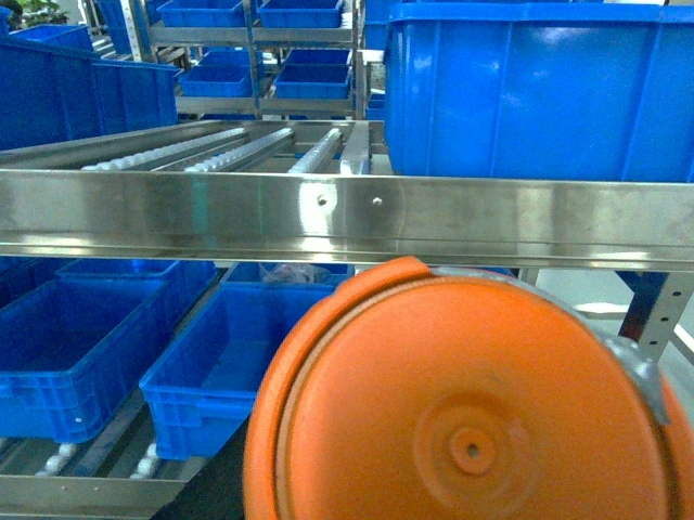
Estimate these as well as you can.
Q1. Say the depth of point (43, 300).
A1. Approximately 110.7 centimetres.

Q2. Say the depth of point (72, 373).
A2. Approximately 77.2 centimetres.

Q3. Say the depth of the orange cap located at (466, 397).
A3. Approximately 9.1 centimetres.

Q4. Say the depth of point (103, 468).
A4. Approximately 77.5 centimetres.

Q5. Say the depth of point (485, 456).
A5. Approximately 8.9 centimetres.

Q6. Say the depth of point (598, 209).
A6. Approximately 45.1 centimetres.

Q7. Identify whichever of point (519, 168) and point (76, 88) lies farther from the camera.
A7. Point (76, 88).

